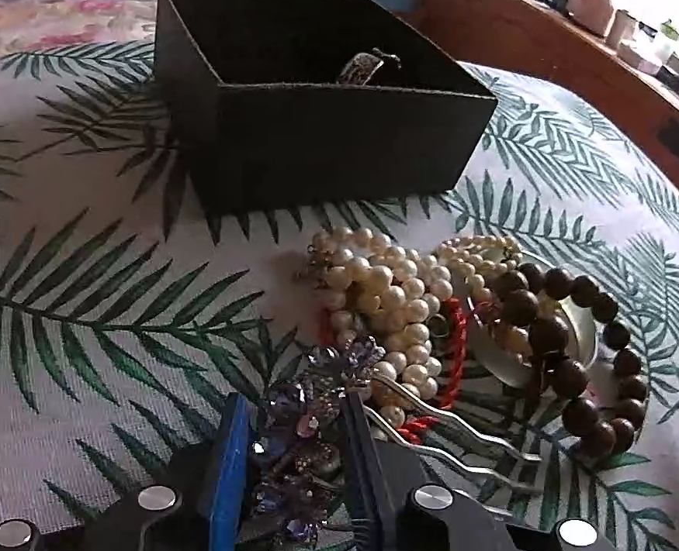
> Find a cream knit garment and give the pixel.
No cream knit garment in view, so I can't say.
